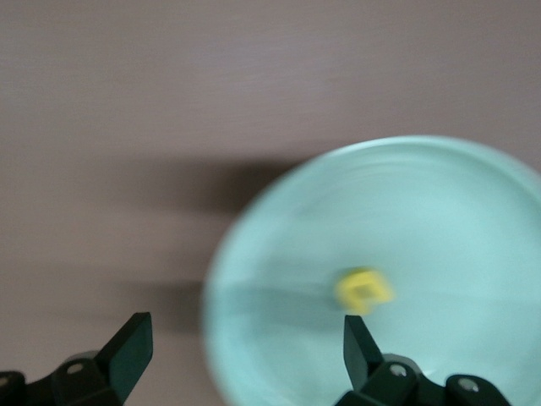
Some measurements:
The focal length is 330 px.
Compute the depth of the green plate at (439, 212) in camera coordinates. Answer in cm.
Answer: 18.2
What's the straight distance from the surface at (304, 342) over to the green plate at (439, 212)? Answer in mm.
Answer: 111
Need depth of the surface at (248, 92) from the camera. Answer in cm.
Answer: 17.5
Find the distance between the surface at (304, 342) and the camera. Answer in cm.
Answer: 20.0
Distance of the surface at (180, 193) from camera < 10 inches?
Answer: Yes.
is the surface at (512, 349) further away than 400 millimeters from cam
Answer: No.
